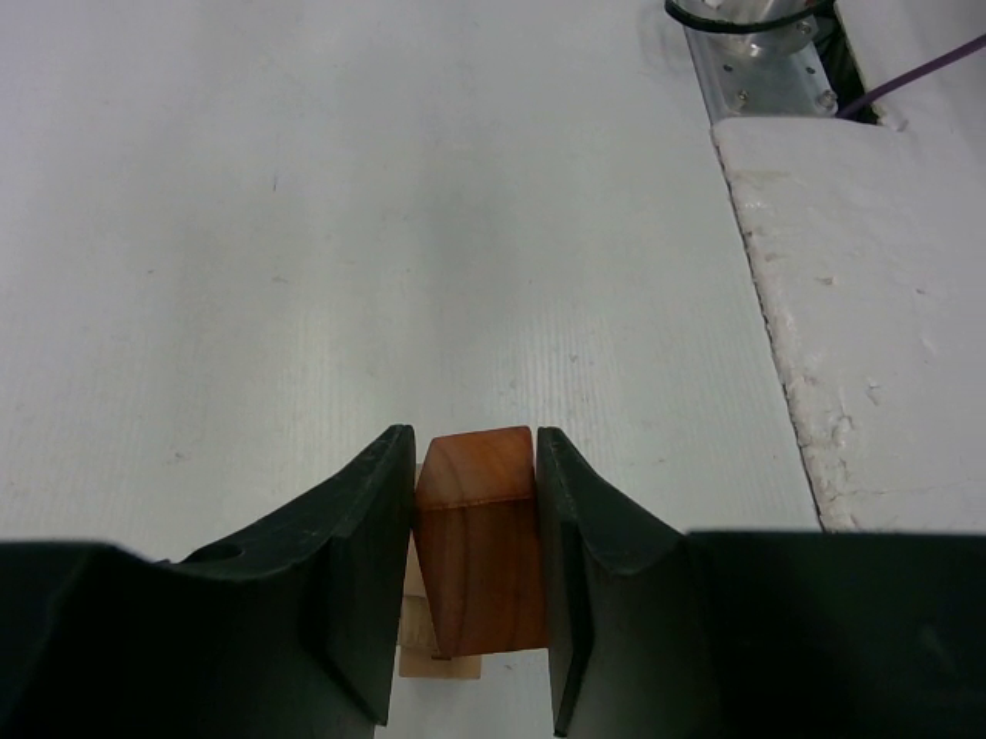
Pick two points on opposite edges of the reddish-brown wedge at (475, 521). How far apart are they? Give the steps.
Real size ≈ 5.5 cm
Endpoints: (468, 433), (486, 653)
Size in the image = sqrt((486 - 468)^2 + (653 - 433)^2) = 221 px
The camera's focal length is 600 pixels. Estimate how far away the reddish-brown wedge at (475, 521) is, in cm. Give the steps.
Depth = focal length * real size / size in the image = 600 * 5.5 / 221 = 14.9 cm
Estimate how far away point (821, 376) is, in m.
0.336
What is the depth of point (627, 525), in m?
0.086
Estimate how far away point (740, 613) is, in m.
0.034
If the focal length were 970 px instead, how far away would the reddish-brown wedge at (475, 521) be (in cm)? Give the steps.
Depth = focal length * real size / size in the image = 970 * 5.5 / 221 = 24.1 cm
